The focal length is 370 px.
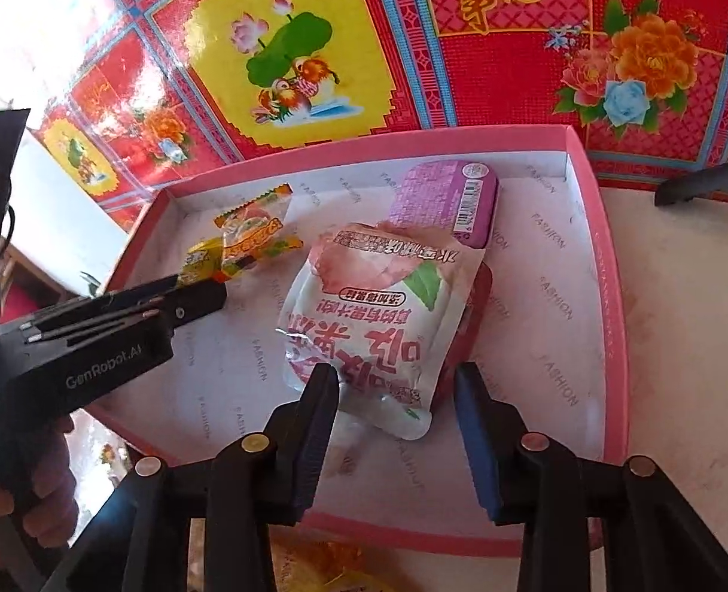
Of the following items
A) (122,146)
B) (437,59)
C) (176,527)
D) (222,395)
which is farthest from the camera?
(122,146)

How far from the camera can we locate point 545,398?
117 millimetres

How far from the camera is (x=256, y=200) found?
0.650 feet

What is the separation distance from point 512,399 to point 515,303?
4.0cm

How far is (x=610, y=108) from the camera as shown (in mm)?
119

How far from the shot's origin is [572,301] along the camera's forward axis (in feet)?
0.43

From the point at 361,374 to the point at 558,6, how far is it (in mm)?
154

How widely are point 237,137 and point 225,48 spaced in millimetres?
67

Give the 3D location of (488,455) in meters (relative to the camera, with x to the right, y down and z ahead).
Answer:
(0.027, 0.036, 0.073)

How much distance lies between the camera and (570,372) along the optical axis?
118 millimetres

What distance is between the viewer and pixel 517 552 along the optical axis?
7.4 centimetres

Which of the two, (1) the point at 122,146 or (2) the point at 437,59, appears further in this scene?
(1) the point at 122,146

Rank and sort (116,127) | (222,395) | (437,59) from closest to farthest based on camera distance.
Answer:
(437,59) < (222,395) < (116,127)

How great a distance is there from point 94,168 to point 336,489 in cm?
37.3

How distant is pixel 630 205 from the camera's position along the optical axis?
14.3 centimetres

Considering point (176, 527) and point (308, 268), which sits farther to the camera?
point (308, 268)

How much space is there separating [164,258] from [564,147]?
0.27m

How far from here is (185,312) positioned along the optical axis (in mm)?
159

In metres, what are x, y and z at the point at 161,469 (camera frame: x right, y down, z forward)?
(-0.047, 0.040, 0.068)

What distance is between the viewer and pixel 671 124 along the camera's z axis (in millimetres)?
109

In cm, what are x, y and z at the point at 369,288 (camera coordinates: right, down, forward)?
(0.2, -0.3, 13.2)

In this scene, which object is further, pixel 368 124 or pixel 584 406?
pixel 368 124

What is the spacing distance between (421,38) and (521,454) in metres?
0.15
